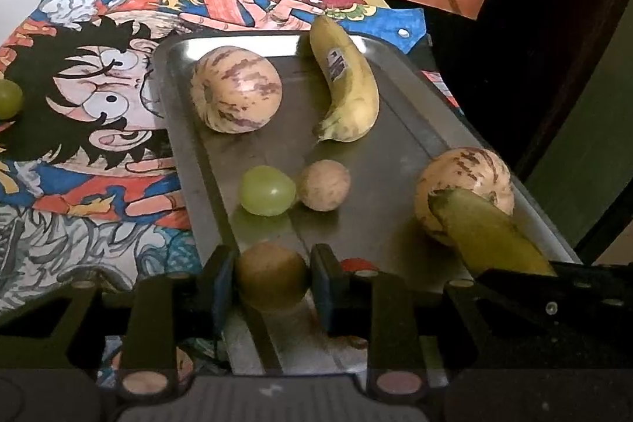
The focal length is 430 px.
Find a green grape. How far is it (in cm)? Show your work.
Pixel: (267, 190)
Opposite edges: (239, 186), (296, 196)
Span in the image = sqrt((296 - 239)^2 + (196 - 186)^2) = 58 px
True span: about 2.9 cm
Depth = focal length * true span / span in the image = 430 * 2.9 / 58 = 21.5 cm
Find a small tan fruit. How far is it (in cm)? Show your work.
Pixel: (324, 184)
Opposite edges: (311, 210), (336, 161)
Span in the image = sqrt((336 - 311)^2 + (210 - 161)^2) = 55 px
True span: about 2.7 cm
Depth = focal length * true span / span in the image = 430 * 2.7 / 55 = 21.1 cm
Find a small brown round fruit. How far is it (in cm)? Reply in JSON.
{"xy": [271, 275], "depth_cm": 13.7}
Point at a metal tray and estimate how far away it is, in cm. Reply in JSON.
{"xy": [391, 233], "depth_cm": 22.3}
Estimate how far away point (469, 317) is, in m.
0.076
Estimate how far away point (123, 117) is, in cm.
25.5
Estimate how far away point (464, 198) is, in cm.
16.6
